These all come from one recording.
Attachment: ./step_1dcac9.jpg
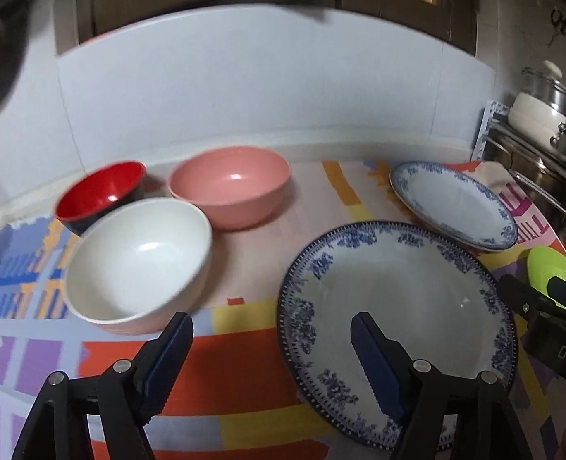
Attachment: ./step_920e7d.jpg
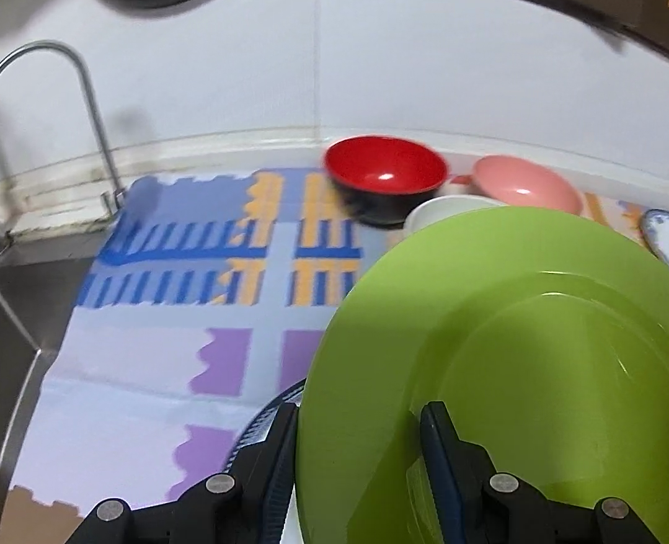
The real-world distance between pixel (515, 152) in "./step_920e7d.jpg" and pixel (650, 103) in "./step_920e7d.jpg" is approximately 23.1 cm.
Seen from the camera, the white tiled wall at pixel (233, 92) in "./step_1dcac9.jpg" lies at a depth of 29.2 cm.
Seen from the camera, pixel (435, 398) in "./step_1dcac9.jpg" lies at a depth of 5.1 cm.
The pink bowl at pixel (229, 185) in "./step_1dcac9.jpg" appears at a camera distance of 29.6 cm.
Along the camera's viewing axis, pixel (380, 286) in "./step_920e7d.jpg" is 14.5 cm out.
